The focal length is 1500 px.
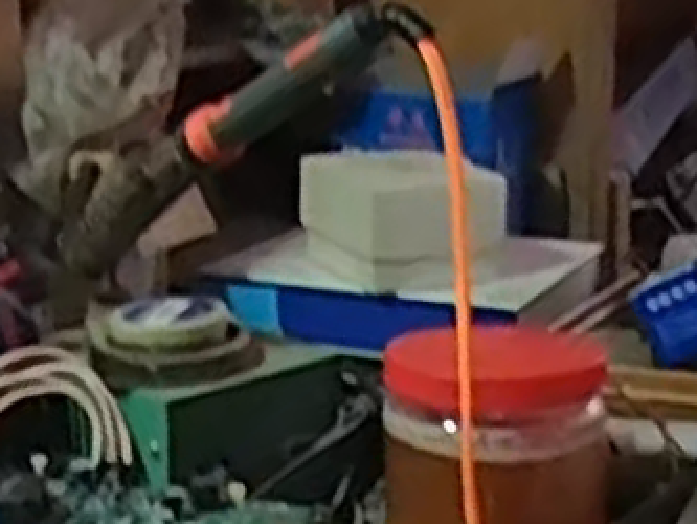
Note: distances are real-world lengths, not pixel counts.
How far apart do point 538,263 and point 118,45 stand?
28.5cm

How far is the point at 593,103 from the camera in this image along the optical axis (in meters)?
1.090

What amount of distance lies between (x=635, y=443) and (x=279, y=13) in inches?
16.95

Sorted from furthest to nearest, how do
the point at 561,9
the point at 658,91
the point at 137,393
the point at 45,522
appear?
the point at 658,91, the point at 561,9, the point at 137,393, the point at 45,522

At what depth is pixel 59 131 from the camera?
78.4cm

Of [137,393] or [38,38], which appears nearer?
[137,393]

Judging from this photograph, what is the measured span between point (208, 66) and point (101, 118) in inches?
10.92

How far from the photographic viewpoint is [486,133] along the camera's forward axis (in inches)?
40.77

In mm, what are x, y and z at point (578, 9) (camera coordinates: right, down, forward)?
(165, -181, 1070)

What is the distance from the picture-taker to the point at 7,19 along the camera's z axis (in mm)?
787

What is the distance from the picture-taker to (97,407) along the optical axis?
0.679m

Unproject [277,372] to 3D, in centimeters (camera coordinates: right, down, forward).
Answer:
(-3.4, 5.2, 71.0)

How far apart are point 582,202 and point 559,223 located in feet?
0.077

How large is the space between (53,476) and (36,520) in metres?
0.051

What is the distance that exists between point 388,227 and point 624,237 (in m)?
0.351

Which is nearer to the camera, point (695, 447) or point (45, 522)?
point (45, 522)

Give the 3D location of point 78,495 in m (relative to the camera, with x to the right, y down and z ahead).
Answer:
(-0.110, 0.096, 0.618)

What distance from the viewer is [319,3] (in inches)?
43.05

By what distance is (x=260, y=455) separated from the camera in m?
0.729

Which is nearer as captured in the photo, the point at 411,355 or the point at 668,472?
the point at 411,355

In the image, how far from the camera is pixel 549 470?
62.1 centimetres

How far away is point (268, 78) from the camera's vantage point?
2.020 ft

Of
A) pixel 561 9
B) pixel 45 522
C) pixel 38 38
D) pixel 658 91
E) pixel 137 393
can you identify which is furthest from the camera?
pixel 658 91
